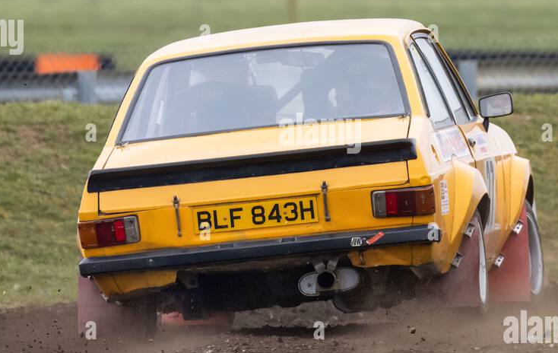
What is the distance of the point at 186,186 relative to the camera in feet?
21.7

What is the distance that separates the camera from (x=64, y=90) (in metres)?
14.8

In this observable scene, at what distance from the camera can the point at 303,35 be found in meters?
7.61

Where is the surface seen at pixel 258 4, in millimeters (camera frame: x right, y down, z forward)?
(-496, -4242, 33539)

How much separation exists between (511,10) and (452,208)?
1015 inches

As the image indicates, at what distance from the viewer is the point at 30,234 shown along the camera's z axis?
11.6 m

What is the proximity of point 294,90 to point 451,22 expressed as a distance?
74.0 feet

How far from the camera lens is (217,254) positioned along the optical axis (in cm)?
655

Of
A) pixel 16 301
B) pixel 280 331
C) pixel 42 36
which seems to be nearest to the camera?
pixel 280 331

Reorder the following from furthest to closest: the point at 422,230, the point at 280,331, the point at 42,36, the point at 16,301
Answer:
the point at 42,36 → the point at 16,301 → the point at 280,331 → the point at 422,230

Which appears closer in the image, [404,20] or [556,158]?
[404,20]

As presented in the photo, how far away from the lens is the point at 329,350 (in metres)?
6.88

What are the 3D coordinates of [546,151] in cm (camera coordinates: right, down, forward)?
(266, -25, 1348)

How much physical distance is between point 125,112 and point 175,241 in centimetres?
109

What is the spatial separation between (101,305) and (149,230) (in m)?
0.82

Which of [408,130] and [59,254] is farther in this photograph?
[59,254]

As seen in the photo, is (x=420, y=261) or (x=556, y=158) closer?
(x=420, y=261)

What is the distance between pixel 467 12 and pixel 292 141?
993 inches

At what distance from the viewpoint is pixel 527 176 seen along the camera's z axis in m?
8.91

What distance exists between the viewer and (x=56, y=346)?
7942 millimetres

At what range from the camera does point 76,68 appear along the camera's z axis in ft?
53.2

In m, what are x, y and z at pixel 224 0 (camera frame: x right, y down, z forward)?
(-1.41, -4.56, 35.32)

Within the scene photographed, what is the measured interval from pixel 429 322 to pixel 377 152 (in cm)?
117
